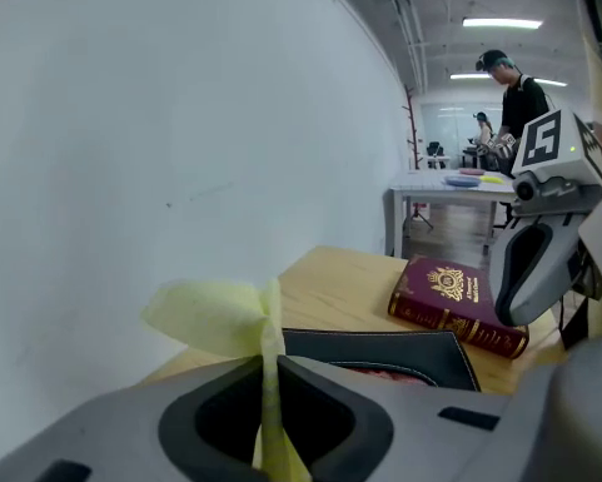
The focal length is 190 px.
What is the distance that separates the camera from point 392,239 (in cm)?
162.2

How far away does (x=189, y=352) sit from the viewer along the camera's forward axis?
24.7 cm

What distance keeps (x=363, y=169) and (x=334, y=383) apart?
0.96 m

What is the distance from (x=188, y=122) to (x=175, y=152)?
57mm

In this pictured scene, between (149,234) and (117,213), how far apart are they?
5.3 cm

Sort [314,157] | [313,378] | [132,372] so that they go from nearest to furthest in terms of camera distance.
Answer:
[313,378]
[132,372]
[314,157]

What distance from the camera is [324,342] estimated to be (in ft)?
0.53

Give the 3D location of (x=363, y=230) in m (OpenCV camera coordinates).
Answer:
(0.315, -0.053, 0.954)

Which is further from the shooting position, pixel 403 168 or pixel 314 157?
pixel 403 168

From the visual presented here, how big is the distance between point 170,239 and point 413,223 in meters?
3.01

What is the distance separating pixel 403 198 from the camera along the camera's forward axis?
1.30 meters

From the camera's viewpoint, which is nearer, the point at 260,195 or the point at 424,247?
the point at 260,195

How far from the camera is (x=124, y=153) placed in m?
0.17

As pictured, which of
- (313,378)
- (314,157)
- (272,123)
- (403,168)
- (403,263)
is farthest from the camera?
(403,168)

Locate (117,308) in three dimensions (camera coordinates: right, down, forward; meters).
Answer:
(-0.244, 0.086, 0.170)

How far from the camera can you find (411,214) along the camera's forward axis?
8.088 feet

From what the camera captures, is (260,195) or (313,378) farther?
(260,195)

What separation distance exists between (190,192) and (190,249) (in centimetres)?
9.2

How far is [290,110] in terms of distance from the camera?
439 millimetres

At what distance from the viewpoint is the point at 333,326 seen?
0.29 meters

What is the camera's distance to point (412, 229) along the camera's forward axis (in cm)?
246.1

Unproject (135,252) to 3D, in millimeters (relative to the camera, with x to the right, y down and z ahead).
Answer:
(-220, 10, 196)

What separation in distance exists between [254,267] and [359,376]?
0.33 metres
